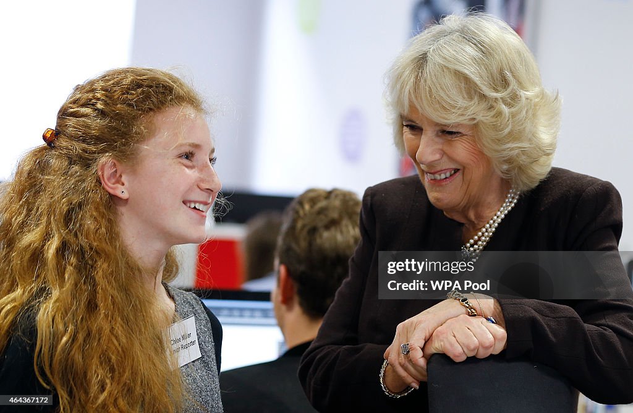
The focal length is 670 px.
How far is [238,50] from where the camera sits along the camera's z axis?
13.5 ft

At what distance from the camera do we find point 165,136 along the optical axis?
1570 millimetres

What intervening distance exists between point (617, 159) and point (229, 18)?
2.56 metres

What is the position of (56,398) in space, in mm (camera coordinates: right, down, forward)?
(-515, 380, 1334)

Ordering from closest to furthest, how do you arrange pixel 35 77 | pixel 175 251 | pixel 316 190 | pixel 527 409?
1. pixel 527 409
2. pixel 175 251
3. pixel 316 190
4. pixel 35 77

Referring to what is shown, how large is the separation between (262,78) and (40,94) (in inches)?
50.7

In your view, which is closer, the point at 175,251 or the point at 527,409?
the point at 527,409

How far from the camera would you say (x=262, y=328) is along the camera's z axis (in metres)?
3.60

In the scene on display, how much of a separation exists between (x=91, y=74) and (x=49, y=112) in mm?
320

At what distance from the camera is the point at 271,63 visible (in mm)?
4199

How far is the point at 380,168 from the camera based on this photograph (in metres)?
4.36

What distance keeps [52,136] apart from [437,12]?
333 cm

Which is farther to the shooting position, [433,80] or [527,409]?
[433,80]

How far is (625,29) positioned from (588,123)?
24.2 inches

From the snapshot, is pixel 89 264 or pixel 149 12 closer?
pixel 89 264

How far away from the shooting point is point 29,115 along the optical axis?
3.73m

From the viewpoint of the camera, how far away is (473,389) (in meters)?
1.29

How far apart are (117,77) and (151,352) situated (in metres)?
0.65

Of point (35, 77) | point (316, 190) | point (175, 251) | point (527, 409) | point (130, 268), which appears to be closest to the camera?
point (527, 409)

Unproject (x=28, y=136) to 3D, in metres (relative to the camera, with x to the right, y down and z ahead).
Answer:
(-1.60, -0.39, 3.73)

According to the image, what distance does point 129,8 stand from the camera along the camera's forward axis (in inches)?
155

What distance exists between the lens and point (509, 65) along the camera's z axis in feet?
5.37

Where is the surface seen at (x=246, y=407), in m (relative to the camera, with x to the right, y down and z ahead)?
(-0.21, 0.60, 2.03)
